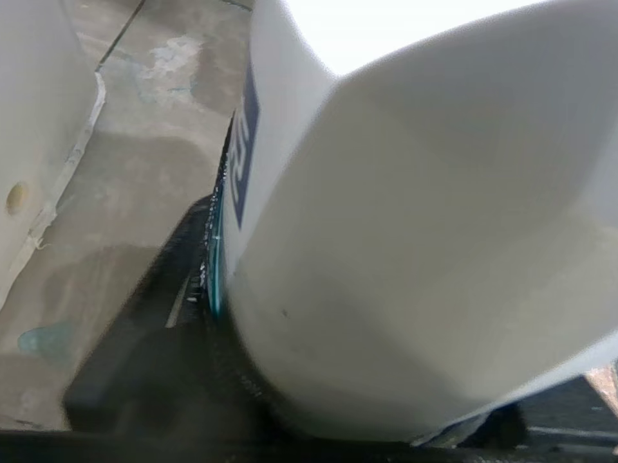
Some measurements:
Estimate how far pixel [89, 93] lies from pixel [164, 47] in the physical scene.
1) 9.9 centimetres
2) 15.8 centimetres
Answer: 1
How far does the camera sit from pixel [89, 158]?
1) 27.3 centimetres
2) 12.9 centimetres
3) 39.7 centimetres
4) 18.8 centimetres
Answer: 1
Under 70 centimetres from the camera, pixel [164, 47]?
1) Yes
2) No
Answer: 1
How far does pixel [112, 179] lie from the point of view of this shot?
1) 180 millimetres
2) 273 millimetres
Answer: 2
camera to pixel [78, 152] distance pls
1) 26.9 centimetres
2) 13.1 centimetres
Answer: 1
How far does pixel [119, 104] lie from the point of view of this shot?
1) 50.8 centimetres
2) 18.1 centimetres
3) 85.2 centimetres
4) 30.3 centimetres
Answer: 4
